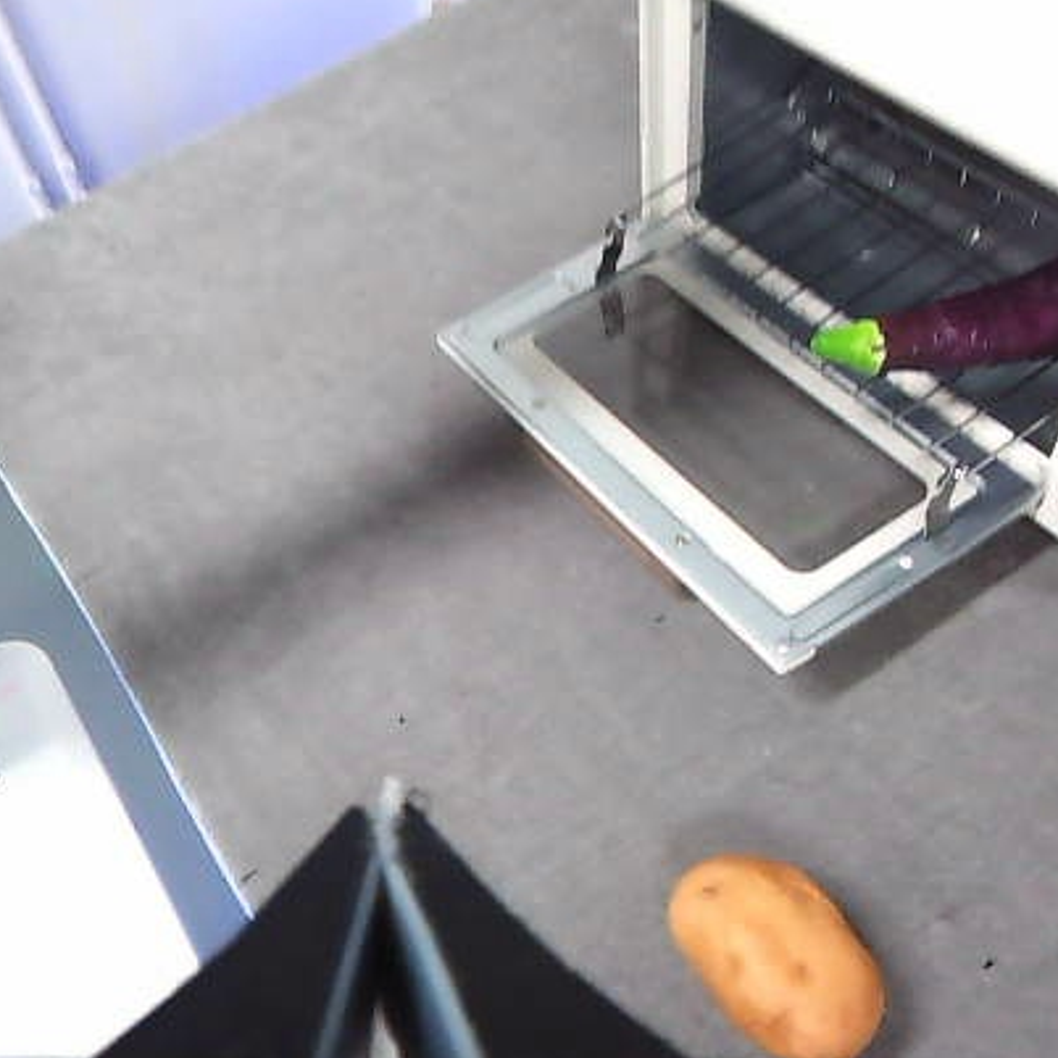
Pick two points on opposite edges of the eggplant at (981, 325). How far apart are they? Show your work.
Real size ≈ 3.5 cm
Edge pixels: (971, 290), (993, 363)
Size in the image = √((993 - 971)² + (363 - 290)²) = 76 px
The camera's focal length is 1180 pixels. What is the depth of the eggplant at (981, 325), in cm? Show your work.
Depth = focal length × real size / size in the image = 1180 × 3.5 / 76 = 54.3 cm
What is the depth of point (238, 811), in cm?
59.6
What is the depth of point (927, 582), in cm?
60.1
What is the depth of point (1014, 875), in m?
0.52
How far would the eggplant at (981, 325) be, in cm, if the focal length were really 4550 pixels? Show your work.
Depth = focal length × real size / size in the image = 4550 × 3.5 / 76 = 209.5 cm
